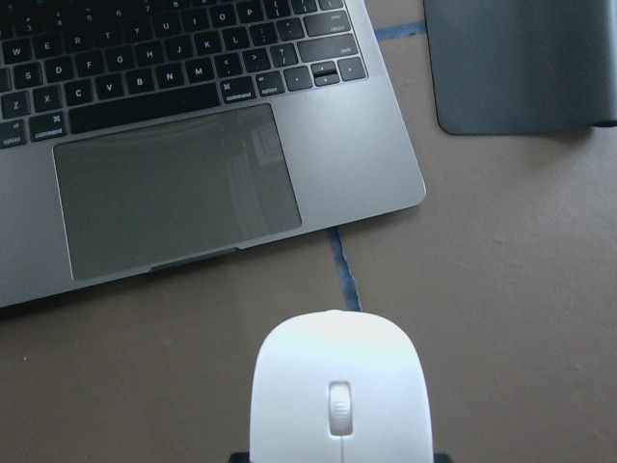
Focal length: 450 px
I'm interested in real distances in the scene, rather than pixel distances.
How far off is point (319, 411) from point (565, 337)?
9.0 inches.
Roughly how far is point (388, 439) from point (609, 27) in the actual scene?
14.1 inches.
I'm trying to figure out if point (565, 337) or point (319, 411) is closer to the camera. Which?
Point (319, 411).
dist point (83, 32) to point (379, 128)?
8.1 inches.
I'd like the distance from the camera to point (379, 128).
12.0 inches.
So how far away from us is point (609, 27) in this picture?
13.0 inches.
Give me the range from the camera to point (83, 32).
11.6 inches.
